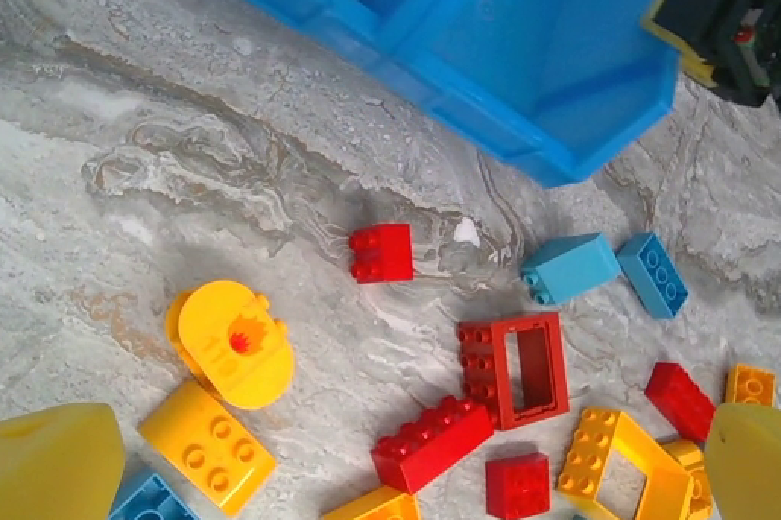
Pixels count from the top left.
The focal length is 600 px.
Starting from the middle of the photo, should the arm slide left or right to touch the small blue brick @ <648, 265>?
Answer: Right.
Suppose a camera move to centre the red frame lego @ <540, 332> is too small. Which side of centre will the red frame lego @ <540, 332> still be on, left or right?
Answer: Right.
